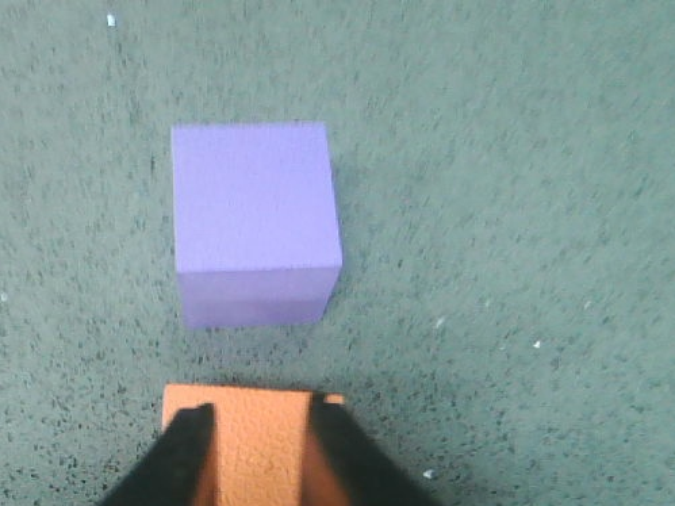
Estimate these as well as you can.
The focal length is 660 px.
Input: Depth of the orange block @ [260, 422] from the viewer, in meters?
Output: Roughly 0.214m.
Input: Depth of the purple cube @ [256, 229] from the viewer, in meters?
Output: Roughly 0.241m.
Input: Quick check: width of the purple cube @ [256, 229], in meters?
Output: Roughly 0.059m.
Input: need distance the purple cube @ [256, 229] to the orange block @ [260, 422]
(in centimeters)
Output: Roughly 7.1cm.
